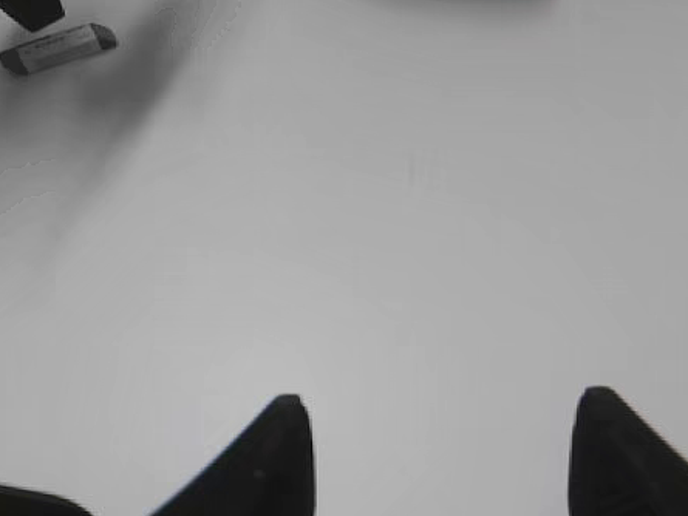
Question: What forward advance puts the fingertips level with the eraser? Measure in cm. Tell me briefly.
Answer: About 37.1 centimeters along the axis.

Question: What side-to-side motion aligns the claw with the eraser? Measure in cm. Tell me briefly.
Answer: Just about 21.8 centimeters to the left.

